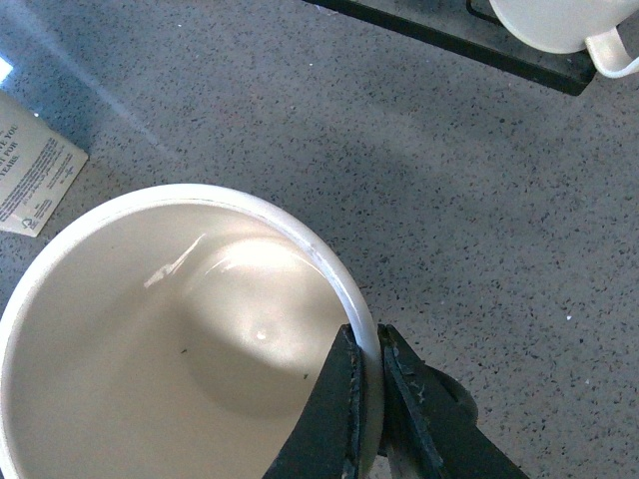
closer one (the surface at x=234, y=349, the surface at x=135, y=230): The surface at x=135, y=230.
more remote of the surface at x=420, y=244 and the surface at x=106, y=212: The surface at x=420, y=244.
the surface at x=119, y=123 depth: 0.298 m.
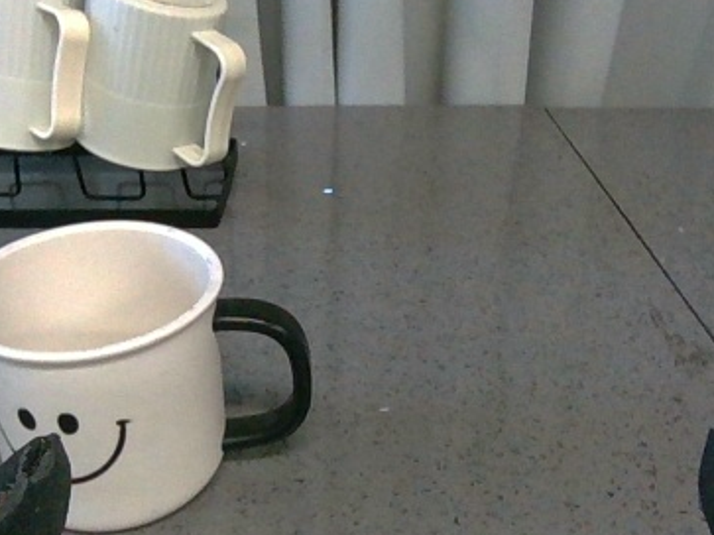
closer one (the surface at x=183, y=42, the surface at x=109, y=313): The surface at x=109, y=313.
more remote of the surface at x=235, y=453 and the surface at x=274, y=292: The surface at x=274, y=292.
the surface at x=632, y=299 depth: 0.433 m.
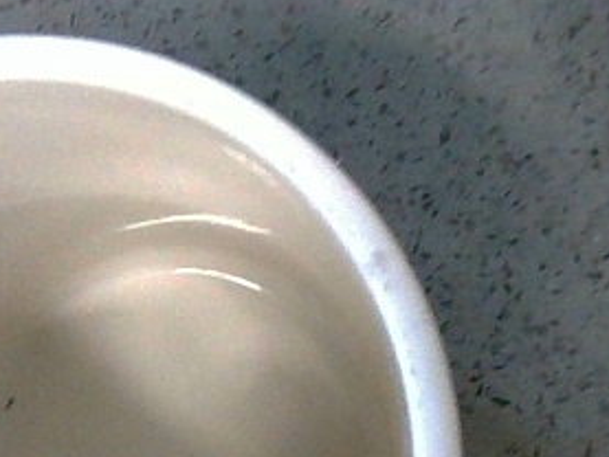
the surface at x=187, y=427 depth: 0.178 m.
